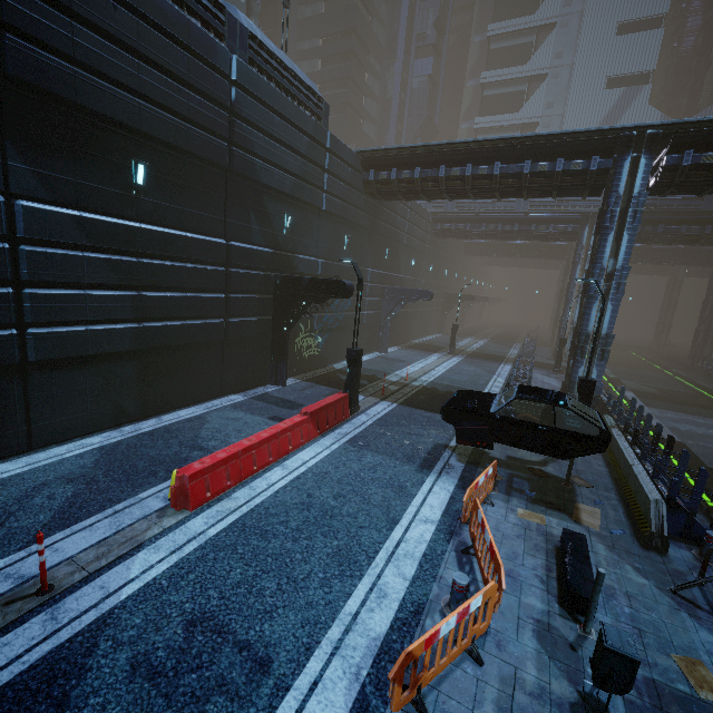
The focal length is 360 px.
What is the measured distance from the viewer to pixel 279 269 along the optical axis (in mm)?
15555

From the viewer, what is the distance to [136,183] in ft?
32.4

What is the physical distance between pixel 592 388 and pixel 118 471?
44.9 ft

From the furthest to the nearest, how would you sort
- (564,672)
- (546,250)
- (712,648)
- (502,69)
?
(502,69)
(546,250)
(712,648)
(564,672)

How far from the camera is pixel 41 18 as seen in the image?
7.54 m

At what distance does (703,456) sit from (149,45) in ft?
81.8

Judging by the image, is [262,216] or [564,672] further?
[262,216]

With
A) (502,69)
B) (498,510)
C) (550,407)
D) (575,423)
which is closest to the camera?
(498,510)

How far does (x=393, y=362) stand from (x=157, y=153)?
1693 cm

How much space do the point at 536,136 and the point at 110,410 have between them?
19.9 meters

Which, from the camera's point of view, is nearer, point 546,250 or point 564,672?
point 564,672

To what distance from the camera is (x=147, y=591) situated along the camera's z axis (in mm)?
5379

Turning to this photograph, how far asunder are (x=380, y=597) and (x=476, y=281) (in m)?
61.9

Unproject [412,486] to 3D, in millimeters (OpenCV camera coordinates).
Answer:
(1412, 3257, 8945)

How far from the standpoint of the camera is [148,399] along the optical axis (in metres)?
11.4

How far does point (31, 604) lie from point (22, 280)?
6.73 metres

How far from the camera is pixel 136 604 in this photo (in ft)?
16.9

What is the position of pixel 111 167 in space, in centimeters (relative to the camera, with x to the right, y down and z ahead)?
(-643, -496, 937)

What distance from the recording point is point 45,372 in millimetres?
8828

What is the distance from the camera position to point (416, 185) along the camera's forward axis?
63.4 feet

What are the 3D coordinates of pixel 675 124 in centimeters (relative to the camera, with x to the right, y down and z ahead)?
(1247, -908, 1393)

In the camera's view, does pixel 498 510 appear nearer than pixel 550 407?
Yes

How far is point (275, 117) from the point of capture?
45.5 feet
